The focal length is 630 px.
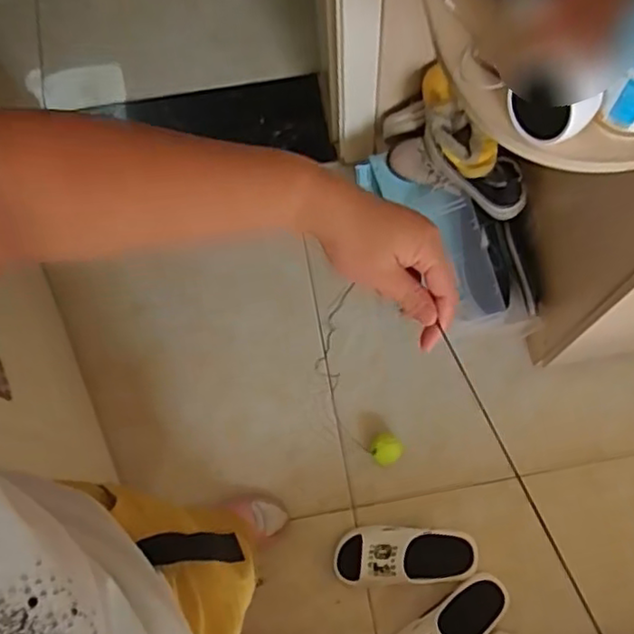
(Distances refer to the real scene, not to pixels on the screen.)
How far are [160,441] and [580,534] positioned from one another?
0.942m

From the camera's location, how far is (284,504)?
1.304 m

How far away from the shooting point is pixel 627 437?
1281mm

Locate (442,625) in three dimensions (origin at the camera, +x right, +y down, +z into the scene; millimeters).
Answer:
(244, 594, 1137)

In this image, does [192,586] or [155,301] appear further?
[155,301]

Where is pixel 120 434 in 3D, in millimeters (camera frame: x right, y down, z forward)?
(-430, 269, 1420)

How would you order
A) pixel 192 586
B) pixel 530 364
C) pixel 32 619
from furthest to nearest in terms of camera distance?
pixel 530 364 > pixel 192 586 > pixel 32 619

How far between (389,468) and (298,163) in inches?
38.43

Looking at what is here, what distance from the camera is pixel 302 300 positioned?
1297mm

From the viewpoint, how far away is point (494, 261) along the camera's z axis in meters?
1.282

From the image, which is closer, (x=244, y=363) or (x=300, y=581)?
(x=300, y=581)

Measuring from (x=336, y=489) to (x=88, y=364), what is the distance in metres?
0.640

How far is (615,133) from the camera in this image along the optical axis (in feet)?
2.487

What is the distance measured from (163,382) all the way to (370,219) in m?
1.095

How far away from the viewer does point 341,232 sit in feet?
1.297

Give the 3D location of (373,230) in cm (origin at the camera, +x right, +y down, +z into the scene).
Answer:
(3.7, -5.2, 40.4)

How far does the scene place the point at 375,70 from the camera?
1291mm

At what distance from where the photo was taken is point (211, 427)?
1.378 metres

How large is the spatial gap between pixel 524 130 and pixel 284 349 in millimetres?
705

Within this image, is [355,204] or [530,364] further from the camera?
[530,364]

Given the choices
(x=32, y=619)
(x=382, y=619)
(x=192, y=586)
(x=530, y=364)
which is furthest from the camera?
(x=530, y=364)

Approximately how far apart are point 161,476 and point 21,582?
1.194 m

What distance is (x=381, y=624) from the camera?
1.186 m
